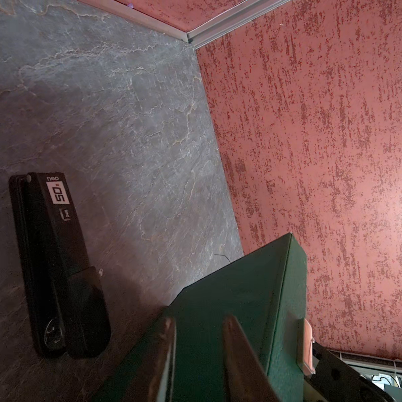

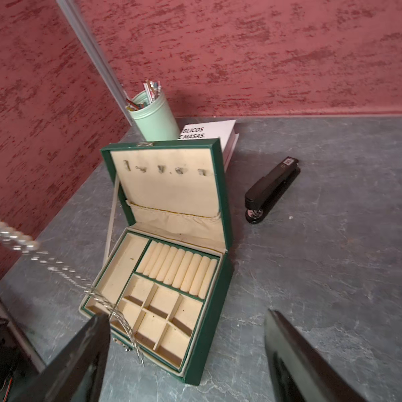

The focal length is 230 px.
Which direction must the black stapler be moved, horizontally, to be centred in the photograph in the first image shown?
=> right
